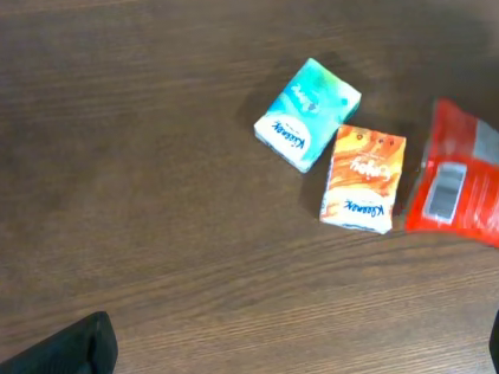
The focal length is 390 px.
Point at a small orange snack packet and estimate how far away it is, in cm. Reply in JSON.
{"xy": [369, 152], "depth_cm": 29.2}
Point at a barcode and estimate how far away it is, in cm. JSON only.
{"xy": [442, 199], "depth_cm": 28.6}
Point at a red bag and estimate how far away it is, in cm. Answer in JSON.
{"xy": [485, 199], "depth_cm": 28.3}
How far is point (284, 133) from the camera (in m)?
0.291
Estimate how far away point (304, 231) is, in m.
0.305
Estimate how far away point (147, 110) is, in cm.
31.7
